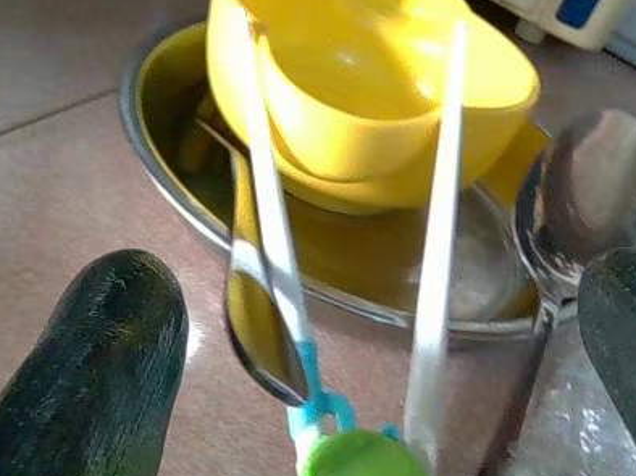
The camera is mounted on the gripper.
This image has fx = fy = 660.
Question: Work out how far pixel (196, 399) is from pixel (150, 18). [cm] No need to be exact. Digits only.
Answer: 19

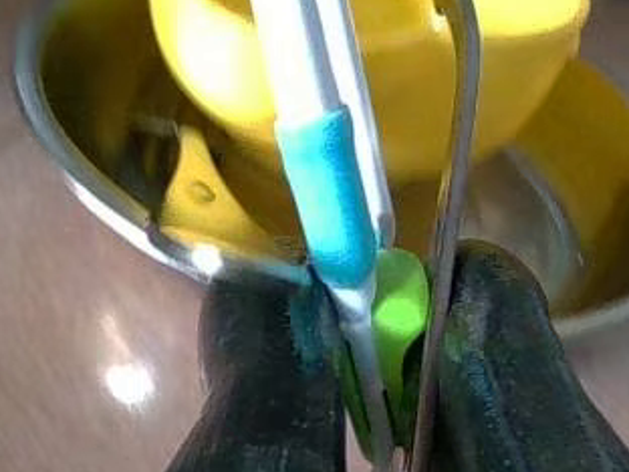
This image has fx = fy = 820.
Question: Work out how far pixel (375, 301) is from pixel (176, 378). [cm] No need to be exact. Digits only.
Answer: 8

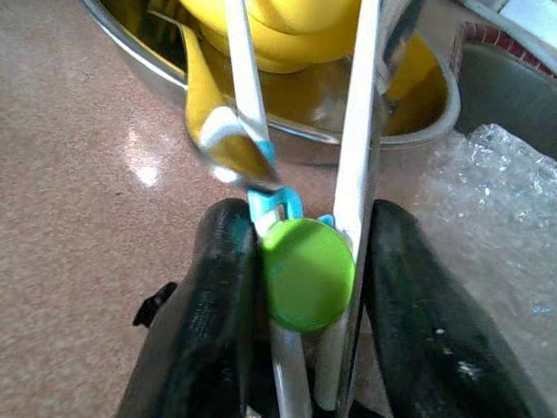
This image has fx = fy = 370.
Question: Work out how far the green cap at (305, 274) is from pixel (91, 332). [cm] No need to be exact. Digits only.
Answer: 6

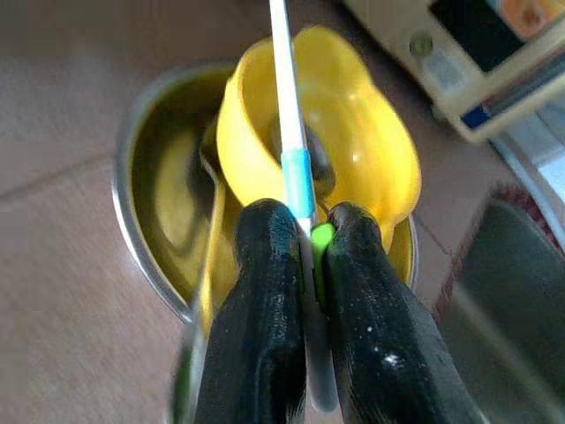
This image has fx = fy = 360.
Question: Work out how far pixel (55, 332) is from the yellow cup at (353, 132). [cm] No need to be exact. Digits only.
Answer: 18

